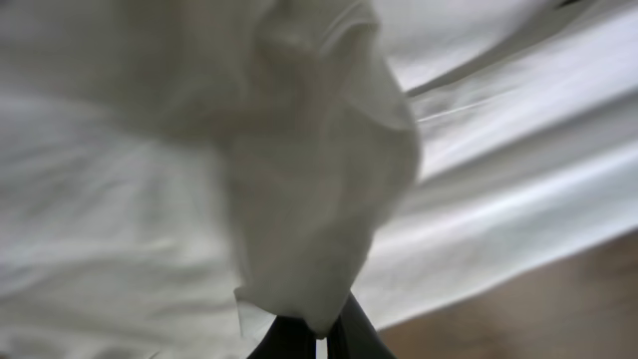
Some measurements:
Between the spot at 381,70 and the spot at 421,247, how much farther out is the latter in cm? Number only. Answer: 3.9
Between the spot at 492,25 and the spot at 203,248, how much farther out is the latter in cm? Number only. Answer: 3.7
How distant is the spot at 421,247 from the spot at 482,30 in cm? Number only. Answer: 9.5
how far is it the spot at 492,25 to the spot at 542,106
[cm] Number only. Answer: 3.7
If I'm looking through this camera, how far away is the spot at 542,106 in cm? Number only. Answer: 12.2
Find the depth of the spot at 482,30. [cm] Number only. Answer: 11.1
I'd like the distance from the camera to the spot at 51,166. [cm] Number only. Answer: 12.9
